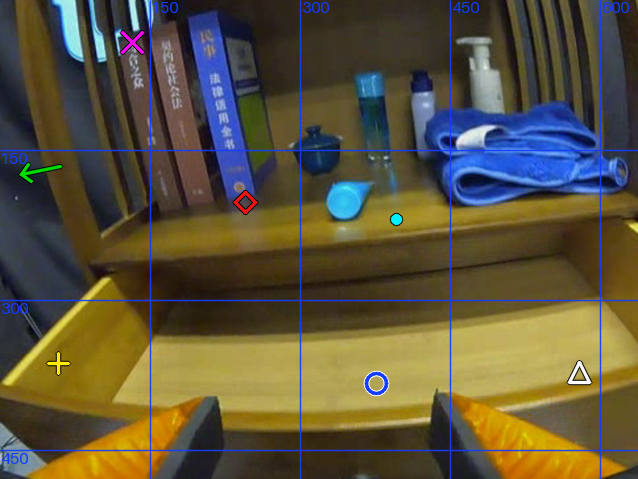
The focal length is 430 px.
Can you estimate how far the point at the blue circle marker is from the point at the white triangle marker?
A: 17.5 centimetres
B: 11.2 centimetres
A
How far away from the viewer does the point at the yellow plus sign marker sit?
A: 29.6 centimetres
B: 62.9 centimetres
A
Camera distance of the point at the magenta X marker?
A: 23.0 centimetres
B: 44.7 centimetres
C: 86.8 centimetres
B
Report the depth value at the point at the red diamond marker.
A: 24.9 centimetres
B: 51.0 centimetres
B
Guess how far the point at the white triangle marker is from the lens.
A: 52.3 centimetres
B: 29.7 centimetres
B
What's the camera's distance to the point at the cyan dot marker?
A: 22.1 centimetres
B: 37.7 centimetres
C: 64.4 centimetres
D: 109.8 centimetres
B
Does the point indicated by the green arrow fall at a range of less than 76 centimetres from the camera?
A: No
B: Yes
A
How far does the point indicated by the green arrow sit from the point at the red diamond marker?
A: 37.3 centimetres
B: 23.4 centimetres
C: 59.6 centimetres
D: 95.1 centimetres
D
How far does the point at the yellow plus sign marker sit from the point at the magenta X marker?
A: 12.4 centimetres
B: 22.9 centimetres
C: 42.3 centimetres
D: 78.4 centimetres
C
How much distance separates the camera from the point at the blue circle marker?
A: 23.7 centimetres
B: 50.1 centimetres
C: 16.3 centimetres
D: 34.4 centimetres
D
